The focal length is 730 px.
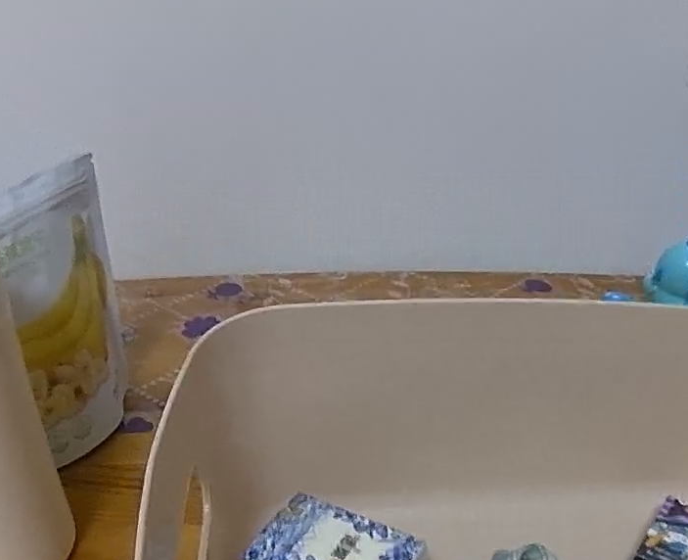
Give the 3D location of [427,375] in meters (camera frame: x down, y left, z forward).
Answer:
(0.043, -0.037, 0.326)

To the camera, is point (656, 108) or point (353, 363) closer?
point (353, 363)

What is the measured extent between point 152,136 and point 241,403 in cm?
30.5

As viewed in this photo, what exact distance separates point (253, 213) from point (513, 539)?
339 mm

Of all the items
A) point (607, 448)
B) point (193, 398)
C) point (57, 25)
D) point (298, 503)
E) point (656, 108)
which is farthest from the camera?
point (656, 108)

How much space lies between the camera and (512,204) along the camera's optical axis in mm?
585

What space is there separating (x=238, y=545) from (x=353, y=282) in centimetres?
31.3

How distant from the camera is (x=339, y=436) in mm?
335

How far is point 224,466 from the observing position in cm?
30.4

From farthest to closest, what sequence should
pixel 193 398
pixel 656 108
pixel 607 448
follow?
1. pixel 656 108
2. pixel 607 448
3. pixel 193 398

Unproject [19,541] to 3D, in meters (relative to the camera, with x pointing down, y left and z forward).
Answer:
(0.113, 0.156, 0.303)

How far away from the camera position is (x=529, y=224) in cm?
59.3

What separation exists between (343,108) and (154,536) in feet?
1.318

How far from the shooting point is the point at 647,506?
34.9 cm

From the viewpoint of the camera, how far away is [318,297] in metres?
0.568

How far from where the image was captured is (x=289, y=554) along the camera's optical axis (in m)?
0.276

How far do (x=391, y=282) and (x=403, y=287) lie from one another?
13mm

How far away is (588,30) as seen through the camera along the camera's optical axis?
521mm

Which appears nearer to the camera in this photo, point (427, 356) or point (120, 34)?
point (427, 356)

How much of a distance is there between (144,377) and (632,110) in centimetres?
42.1

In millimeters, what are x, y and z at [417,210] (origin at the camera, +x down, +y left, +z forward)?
(-56, -57, 584)

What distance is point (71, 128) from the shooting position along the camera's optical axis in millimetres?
538

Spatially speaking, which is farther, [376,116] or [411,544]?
[376,116]
